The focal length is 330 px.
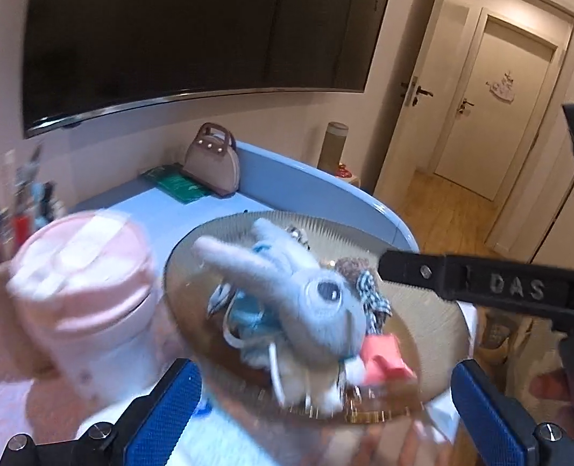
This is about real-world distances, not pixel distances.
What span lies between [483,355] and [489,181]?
9.045ft

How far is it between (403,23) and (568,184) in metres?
1.325

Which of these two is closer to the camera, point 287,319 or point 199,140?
point 287,319

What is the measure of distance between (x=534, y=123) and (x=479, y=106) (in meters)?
0.664

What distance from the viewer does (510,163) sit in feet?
10.009

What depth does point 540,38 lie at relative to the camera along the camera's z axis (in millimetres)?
2220

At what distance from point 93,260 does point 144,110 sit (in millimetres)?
439

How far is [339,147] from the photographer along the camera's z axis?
1.063m

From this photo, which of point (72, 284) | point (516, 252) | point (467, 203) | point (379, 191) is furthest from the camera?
point (467, 203)

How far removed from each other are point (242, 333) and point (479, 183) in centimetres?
395.9

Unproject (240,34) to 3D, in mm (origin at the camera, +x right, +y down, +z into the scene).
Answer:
(-80, -317, 455)

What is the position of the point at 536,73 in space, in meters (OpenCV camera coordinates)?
(2.538, -1.812, 2.463)

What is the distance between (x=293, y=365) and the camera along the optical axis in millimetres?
210

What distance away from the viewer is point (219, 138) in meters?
0.508

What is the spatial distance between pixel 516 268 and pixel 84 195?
553mm

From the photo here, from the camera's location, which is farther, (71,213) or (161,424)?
(71,213)

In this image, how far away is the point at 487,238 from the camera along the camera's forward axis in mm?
2448

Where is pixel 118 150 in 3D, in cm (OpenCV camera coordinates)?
(-27.9, -14.2, 48.7)

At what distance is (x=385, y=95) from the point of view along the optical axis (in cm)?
154.4

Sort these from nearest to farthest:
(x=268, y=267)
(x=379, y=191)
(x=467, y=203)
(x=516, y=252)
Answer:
(x=268, y=267) → (x=379, y=191) → (x=516, y=252) → (x=467, y=203)

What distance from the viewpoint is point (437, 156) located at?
11.738 feet

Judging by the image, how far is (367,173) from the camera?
74.61 inches

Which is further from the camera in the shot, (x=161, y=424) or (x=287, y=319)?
(x=287, y=319)
